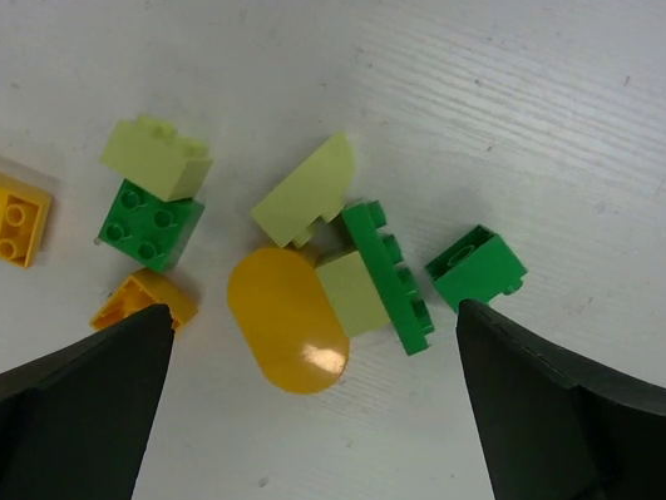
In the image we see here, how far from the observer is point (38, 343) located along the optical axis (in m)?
0.24

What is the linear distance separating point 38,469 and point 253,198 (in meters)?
0.15

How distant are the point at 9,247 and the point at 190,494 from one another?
14.9 centimetres

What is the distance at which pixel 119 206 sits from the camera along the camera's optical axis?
0.20 metres

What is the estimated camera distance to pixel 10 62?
22.0 cm

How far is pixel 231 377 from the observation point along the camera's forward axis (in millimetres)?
239

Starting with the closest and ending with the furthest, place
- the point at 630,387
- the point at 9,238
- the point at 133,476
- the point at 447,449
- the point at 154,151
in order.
the point at 630,387, the point at 133,476, the point at 154,151, the point at 9,238, the point at 447,449

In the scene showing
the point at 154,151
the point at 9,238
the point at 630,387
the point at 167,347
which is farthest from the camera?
the point at 9,238

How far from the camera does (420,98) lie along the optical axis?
0.683 ft

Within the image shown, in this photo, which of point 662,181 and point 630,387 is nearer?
point 630,387

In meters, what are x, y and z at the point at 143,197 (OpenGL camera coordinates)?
(-0.079, 0.022, -0.205)

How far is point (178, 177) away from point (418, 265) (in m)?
0.11

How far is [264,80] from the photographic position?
0.21 meters

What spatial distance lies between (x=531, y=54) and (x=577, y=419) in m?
0.17

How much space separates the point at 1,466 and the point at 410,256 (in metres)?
0.17

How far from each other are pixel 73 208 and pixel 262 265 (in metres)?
0.10

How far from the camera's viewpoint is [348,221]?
0.19 metres

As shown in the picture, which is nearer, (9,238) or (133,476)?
(133,476)

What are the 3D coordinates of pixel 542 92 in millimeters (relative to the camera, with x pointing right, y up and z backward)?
(86, 65, -204)

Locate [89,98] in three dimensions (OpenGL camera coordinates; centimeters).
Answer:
(-10.9, 6.8, -22.0)

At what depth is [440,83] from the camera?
0.21 m

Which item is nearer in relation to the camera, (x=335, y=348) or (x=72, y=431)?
(x=72, y=431)

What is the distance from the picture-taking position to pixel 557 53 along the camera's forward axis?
0.20 meters
